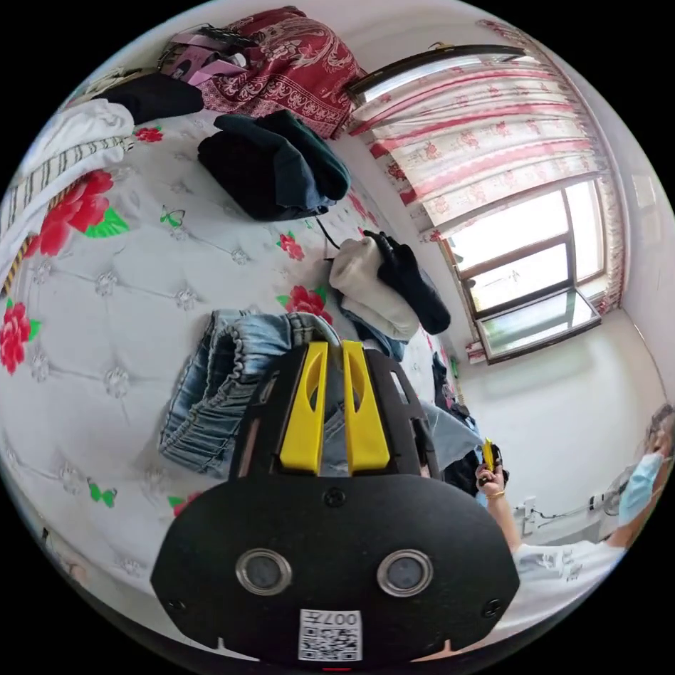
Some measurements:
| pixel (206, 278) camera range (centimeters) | 24 |
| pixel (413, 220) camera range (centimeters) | 127 |
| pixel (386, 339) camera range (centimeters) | 57 |
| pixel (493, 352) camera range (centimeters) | 164 |
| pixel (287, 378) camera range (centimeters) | 9 |
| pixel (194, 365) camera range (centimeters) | 19 |
